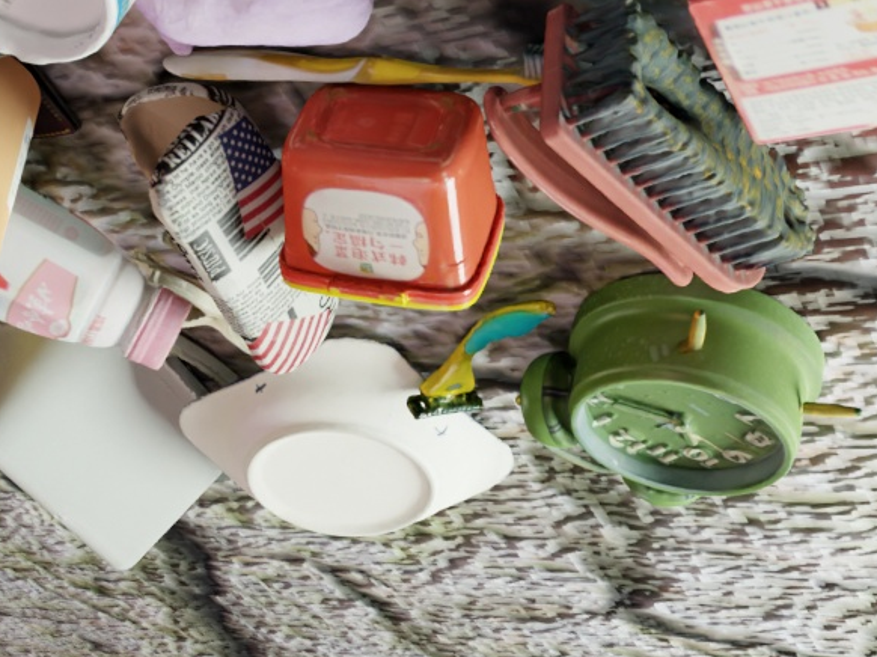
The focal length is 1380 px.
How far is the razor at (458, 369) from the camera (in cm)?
70.6
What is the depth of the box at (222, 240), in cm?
64.9
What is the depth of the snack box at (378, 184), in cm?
59.2
